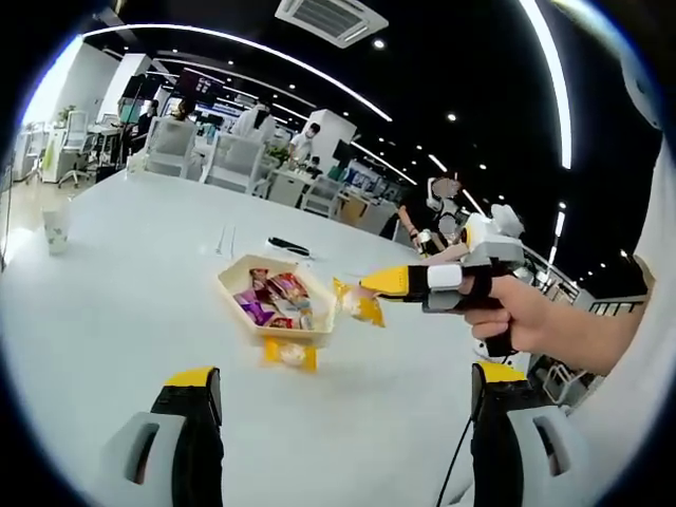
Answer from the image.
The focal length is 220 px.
Depth ordering question: the cream hexagonal tray @ (228, 280) in front of pixel (307, 186) relative to the camera?

yes

I need to know which of pixel (242, 333) and the snack @ (359, 305) is farther from the camera. Tell me briefly.

Looks like pixel (242, 333).

What distance is pixel (505, 269) from the camera at? Answer in a sentence.

The depth is 0.195 m.

depth of pixel (270, 351)
Answer in a sentence.

That's 0.270 m.

Pixel (257, 193) further away than pixel (319, 379)?

yes

